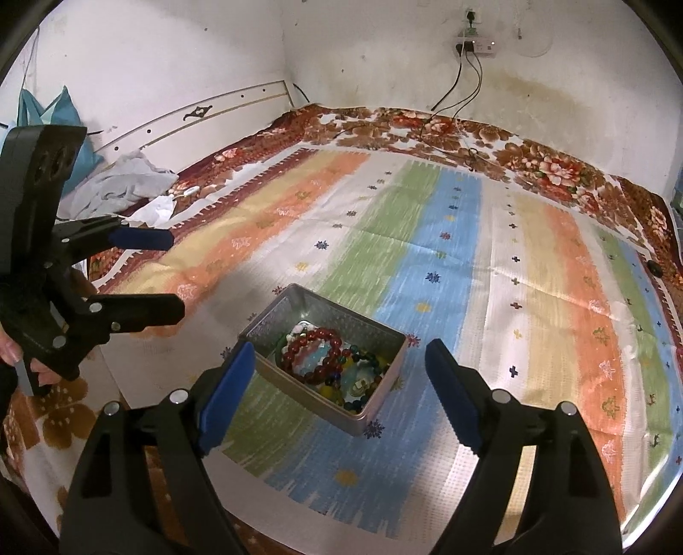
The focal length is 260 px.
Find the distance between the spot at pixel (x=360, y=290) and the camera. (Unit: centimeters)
36.9 cm
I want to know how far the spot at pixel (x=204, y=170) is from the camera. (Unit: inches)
30.0 in
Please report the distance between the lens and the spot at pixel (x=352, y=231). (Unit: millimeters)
467 mm
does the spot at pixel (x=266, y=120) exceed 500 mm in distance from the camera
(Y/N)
Y
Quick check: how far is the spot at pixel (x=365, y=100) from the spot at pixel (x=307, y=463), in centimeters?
137.6 cm
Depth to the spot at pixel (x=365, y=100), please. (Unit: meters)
1.081 m
